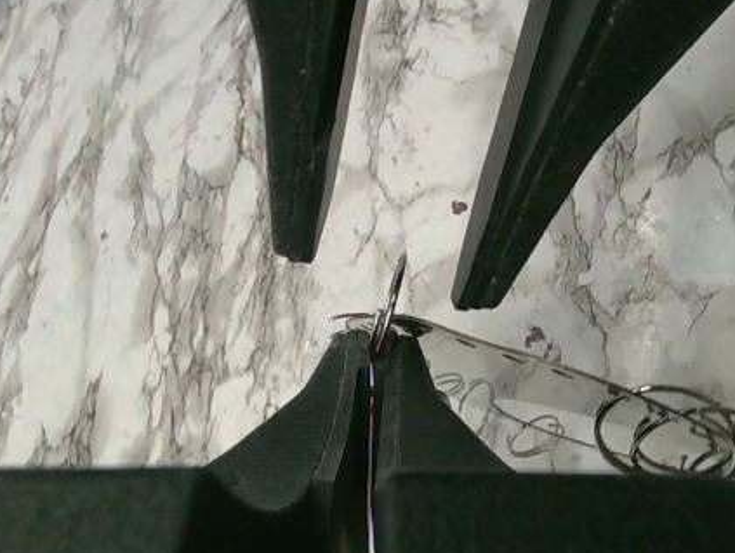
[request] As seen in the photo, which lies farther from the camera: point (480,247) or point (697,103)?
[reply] point (697,103)
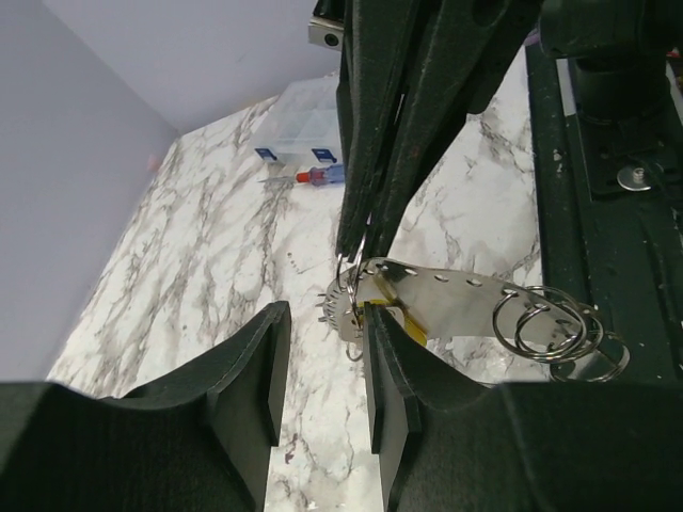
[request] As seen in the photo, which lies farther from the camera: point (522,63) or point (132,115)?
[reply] point (132,115)
